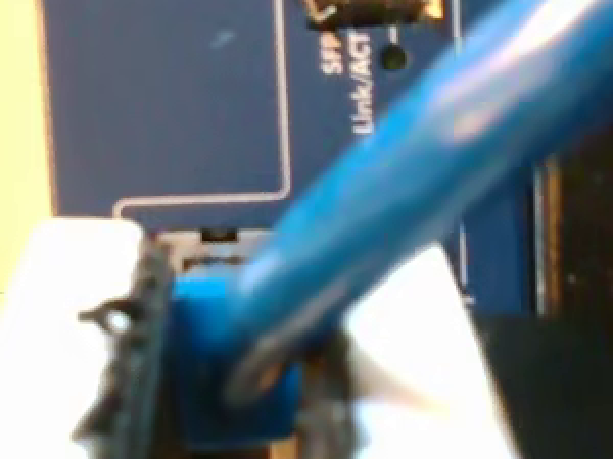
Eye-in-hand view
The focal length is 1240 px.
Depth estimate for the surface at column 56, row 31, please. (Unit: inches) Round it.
Depth: 4 inches.
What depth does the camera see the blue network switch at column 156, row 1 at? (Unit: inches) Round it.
4 inches from the camera.
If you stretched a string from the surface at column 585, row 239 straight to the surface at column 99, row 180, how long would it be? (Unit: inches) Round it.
The distance is about 2 inches.
